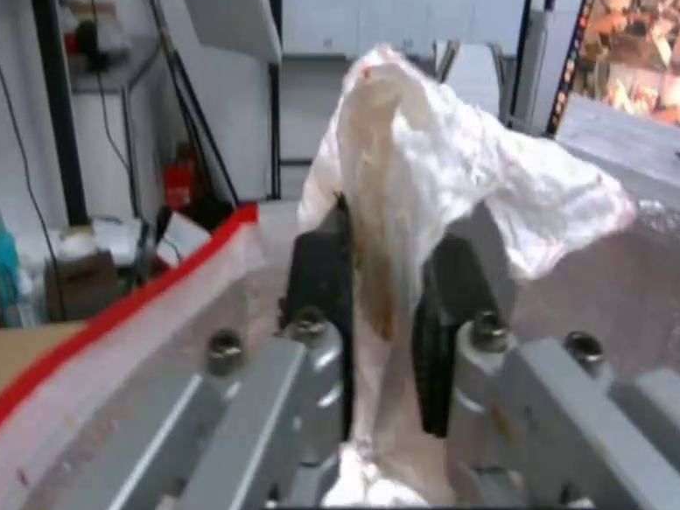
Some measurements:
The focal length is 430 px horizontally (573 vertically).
Prompt: From where this photo was taken, how far away is pixel (x=91, y=404) (cm)? Number only.
Response: 16.4

Prompt: Depth reading at pixel (x=82, y=235) (cm)? Number only.
Response: 107.5

Prompt: What's the straight distance from pixel (x=262, y=175) over to pixel (x=601, y=90) (cm)? Number only.
Response: 229.6

Prompt: Estimate the camera's range to pixel (x=86, y=251). I need it in cm. Number only.
Response: 105.8

Prompt: Am I right that pixel (x=262, y=175) is closer to the camera than pixel (x=47, y=200), or not? Return a boolean.
Response: false

